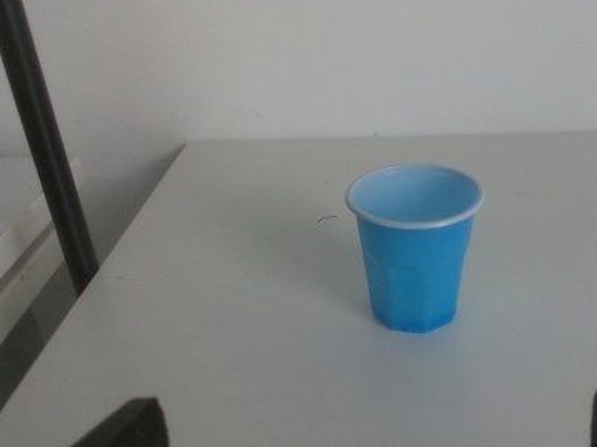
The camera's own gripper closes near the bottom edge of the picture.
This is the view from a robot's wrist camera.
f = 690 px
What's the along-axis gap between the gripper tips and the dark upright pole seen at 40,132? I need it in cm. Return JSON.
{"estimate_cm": 32.2}
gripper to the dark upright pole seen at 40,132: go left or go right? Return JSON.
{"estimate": "left"}
